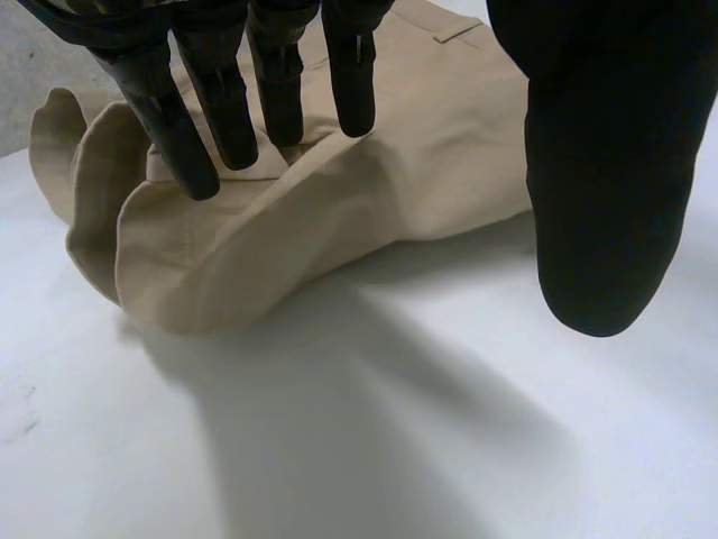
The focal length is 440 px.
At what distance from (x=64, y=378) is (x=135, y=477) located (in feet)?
0.26

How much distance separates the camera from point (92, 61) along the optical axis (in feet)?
2.02

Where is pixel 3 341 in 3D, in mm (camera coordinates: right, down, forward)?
(-193, 37, 237)

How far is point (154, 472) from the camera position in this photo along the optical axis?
155mm

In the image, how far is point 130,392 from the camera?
18.6 cm

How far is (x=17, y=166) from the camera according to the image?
558 millimetres

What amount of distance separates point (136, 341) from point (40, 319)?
8.0 centimetres

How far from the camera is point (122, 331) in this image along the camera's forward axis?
0.22m

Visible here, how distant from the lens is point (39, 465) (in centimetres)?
16.7

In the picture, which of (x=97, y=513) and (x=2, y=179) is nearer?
(x=97, y=513)

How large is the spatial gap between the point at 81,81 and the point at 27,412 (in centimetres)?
59.5

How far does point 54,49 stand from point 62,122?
0.34 metres

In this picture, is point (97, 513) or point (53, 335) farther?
point (53, 335)

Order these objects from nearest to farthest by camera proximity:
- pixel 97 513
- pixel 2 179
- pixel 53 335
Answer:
pixel 97 513, pixel 53 335, pixel 2 179

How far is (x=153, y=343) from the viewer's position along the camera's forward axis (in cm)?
20.7

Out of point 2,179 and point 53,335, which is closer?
point 53,335

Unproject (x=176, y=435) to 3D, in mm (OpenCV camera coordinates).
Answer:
(-69, 61, 164)

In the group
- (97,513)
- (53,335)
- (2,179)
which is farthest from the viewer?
(2,179)

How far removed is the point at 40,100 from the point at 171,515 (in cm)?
67.8

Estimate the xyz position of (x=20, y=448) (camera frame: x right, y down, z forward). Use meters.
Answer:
(-0.137, 0.071, 0.176)

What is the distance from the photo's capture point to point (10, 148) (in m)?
0.61

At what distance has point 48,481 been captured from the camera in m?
0.16

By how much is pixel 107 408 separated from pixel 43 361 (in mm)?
63
